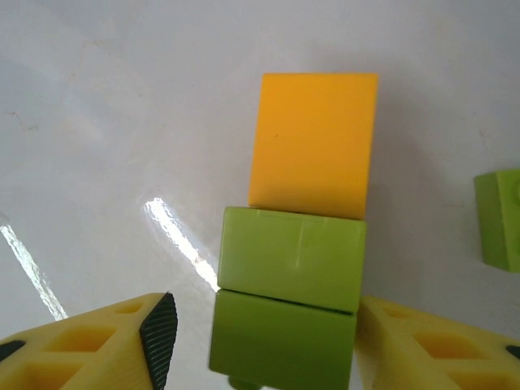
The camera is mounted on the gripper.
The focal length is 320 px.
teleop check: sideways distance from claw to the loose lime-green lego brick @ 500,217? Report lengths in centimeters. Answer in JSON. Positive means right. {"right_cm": 7.4}
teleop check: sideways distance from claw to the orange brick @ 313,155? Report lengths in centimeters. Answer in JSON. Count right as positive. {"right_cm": 1.3}
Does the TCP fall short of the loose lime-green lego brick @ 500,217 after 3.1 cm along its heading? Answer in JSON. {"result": false}
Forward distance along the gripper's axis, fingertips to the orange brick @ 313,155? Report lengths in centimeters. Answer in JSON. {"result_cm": 1.2}
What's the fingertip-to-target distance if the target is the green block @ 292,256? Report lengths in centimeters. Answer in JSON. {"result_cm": 2.6}
